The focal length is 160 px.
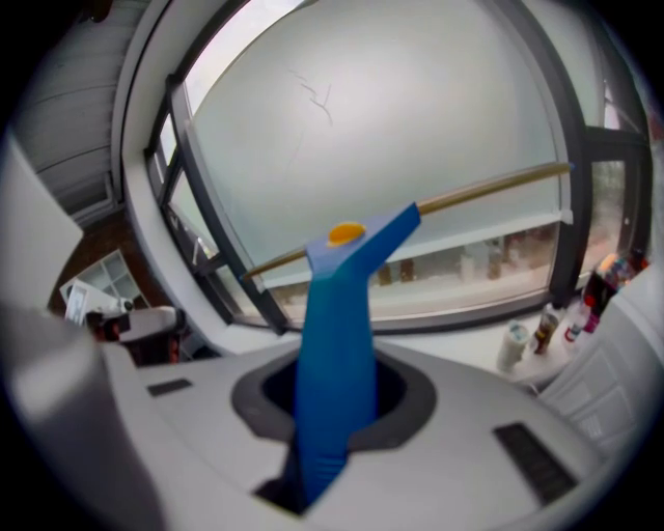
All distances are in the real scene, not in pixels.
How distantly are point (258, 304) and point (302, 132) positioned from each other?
0.984 meters

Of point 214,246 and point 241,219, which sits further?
point 214,246

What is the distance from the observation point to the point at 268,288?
1023 mm

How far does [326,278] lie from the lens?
0.229ft

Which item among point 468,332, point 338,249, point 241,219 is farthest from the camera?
point 241,219

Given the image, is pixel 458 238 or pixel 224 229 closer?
pixel 458 238

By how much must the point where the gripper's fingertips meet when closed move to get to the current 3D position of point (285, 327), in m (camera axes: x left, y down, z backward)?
(0.355, 0.424, -0.951)

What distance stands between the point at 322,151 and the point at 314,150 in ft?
0.101

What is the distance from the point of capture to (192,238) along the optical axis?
1.273m

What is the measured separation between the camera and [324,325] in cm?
6.2

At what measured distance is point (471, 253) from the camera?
61.5 centimetres

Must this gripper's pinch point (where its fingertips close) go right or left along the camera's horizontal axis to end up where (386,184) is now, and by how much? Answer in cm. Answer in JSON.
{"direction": "right", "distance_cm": 18.3}

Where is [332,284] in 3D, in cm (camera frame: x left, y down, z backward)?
(0.1, 1.0, -6.8)

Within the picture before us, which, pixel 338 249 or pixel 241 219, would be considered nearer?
pixel 338 249

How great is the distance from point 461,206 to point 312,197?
1.824ft

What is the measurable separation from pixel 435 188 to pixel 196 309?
208.7 cm

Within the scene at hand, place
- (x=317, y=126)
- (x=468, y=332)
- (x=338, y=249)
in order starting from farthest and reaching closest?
(x=468, y=332), (x=317, y=126), (x=338, y=249)

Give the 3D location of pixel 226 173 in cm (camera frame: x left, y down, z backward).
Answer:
(60.2, -48.9, -69.1)

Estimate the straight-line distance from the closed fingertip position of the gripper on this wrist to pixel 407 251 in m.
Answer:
0.560

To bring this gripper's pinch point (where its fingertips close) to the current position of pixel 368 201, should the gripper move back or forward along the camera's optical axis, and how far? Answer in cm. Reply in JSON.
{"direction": "forward", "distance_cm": 43.3}

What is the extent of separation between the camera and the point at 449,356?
1.637 ft

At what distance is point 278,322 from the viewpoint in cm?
105.0

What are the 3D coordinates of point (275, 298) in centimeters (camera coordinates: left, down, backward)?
(43.2, 26.1, -106.4)

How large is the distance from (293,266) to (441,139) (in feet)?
2.756

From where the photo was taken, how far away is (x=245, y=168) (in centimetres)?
63.9

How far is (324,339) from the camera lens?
0.198 ft

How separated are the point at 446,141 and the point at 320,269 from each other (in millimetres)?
592
